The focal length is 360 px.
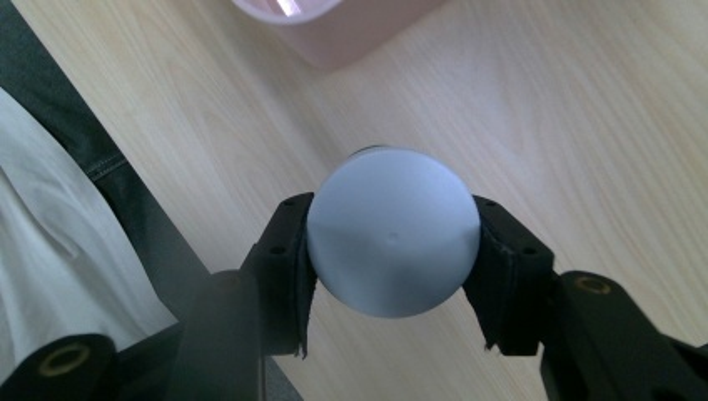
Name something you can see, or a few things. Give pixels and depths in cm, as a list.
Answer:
- white ball [393, 243]: 8.4 cm

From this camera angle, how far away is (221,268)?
277mm

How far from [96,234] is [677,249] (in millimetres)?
448

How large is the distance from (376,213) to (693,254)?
0.953ft

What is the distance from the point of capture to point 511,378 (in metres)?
0.280

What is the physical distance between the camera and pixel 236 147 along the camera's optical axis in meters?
0.260

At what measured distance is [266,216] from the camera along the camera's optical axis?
0.879ft

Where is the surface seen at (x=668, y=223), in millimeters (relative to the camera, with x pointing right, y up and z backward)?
(220, -16, -251)

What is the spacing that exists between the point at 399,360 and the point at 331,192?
0.784 feet

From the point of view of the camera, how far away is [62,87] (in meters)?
0.315

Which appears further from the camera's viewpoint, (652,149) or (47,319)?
(47,319)

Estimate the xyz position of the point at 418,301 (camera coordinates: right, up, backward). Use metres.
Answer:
(0.015, -0.024, -0.086)

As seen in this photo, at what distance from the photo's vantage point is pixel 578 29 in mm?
233

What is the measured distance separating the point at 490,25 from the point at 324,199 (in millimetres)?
211

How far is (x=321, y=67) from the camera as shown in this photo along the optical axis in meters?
0.245

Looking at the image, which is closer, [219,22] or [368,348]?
[219,22]

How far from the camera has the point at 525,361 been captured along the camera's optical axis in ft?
0.907

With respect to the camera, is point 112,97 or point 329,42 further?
point 112,97
